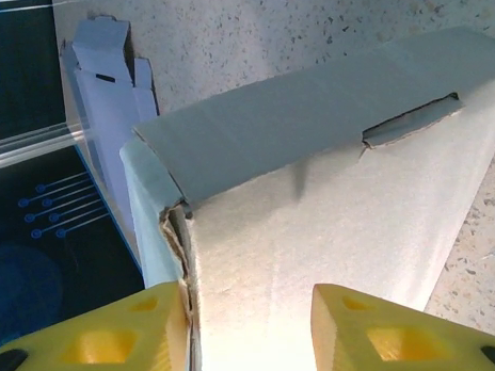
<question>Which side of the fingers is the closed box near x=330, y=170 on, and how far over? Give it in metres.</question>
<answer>0.017 right</answer>
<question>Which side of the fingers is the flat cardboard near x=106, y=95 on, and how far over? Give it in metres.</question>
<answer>0.164 left</answer>
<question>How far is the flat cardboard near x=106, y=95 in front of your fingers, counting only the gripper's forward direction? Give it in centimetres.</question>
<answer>39.0</answer>
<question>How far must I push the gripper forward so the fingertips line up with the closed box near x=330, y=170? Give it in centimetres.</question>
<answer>1.3</answer>
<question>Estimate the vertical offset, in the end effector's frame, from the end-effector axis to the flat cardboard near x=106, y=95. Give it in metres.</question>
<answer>0.081 down</answer>
